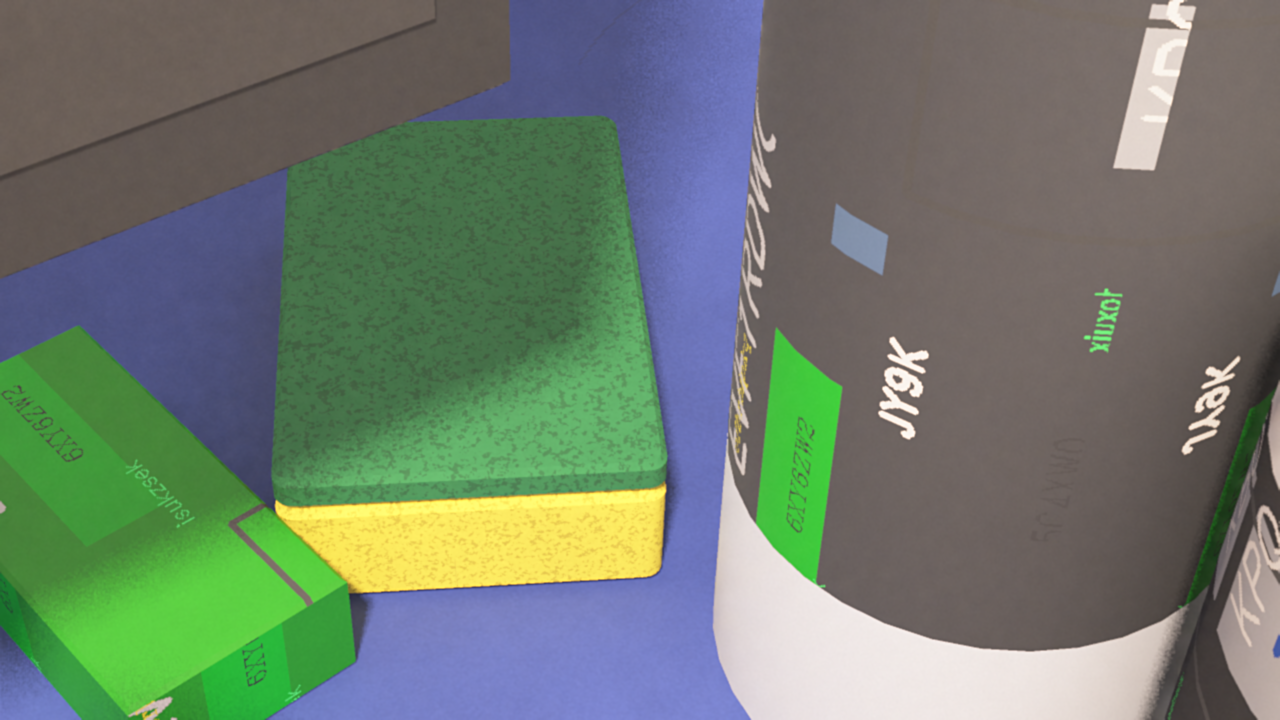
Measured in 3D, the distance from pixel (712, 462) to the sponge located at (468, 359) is 5.0cm.
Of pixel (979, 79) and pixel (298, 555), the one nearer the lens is pixel (979, 79).
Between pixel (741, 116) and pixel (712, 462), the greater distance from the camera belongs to pixel (741, 116).
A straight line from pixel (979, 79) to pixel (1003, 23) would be 0.7cm long.
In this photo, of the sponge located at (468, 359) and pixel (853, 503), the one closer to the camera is pixel (853, 503).
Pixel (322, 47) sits 18.6cm from the camera.
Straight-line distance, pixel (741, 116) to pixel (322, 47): 24.3cm.
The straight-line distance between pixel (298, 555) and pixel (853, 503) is 9.1cm.
